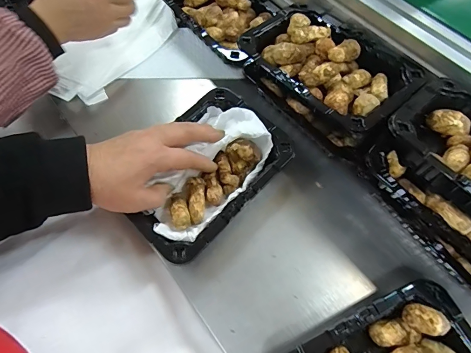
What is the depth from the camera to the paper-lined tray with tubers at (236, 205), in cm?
38.4
